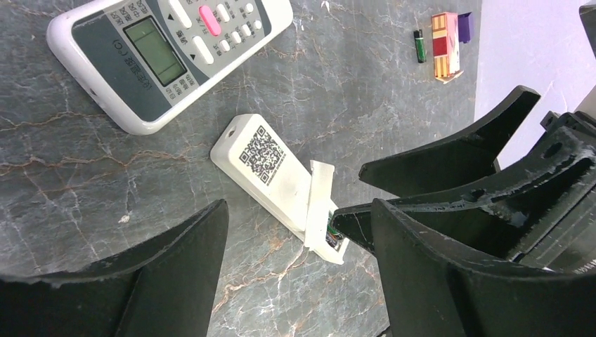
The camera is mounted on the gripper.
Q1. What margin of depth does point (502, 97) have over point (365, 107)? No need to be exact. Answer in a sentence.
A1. I'd say 385 mm.

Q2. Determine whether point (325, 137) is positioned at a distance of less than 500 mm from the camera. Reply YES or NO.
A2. YES

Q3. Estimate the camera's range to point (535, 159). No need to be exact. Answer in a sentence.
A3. It's about 123 mm away.

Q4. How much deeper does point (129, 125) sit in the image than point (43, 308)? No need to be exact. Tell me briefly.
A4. Around 83 mm deeper.

